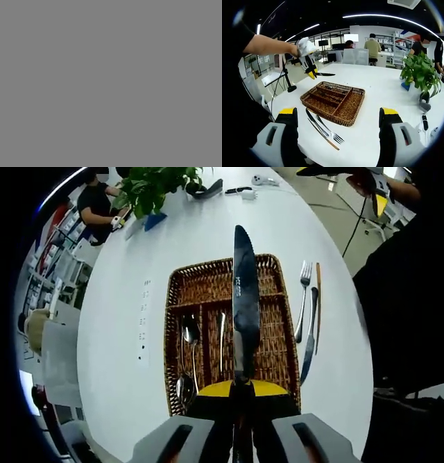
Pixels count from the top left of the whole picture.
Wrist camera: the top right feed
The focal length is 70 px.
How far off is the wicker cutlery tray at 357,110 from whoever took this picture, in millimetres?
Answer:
approx. 308 mm
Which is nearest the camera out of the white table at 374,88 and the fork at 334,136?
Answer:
the fork
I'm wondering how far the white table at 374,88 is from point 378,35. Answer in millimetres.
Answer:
approx. 4972 mm
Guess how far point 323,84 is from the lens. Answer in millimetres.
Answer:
approx. 601 mm
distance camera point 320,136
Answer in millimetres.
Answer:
approx. 240 mm
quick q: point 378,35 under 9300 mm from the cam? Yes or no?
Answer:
yes
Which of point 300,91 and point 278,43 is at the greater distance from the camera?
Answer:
point 300,91
